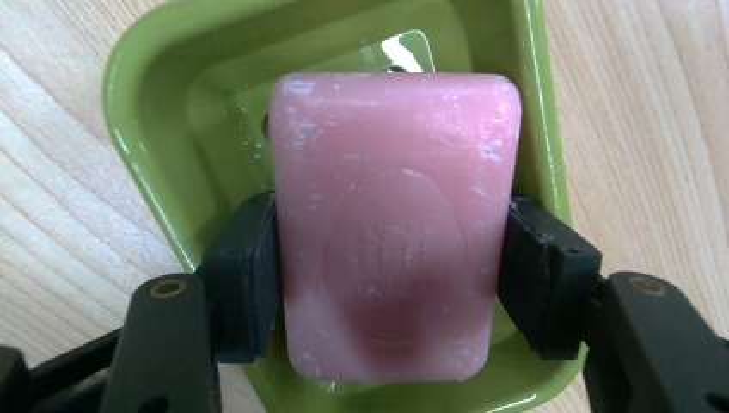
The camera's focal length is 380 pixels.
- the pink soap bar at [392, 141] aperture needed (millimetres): 47
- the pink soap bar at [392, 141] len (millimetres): 66
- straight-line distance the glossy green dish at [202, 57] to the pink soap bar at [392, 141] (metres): 0.050
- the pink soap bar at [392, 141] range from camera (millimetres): 70
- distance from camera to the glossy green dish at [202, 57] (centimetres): 8.4
